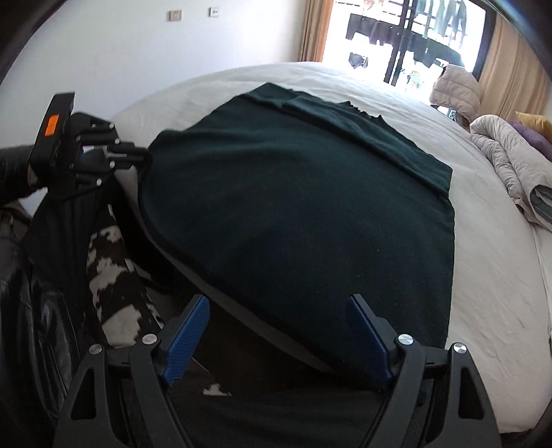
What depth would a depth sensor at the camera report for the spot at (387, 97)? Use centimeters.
I'd estimate 69.7 centimeters.
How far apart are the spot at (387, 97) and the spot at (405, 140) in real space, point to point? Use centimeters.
Roughly 55.5 centimeters in a straight line.
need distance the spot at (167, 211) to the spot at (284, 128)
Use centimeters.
I get 23.0 centimeters.
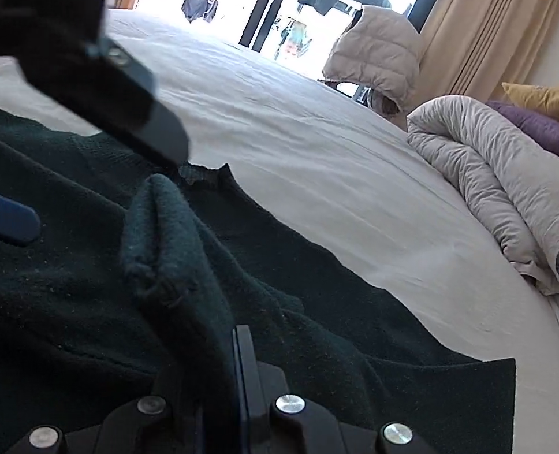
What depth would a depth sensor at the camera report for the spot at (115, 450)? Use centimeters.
I'd estimate 5.4 centimeters.
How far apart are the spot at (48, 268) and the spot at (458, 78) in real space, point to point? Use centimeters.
Roughly 236.5 centimeters in a straight line.
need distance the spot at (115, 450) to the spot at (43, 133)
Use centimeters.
I get 26.4 centimeters.
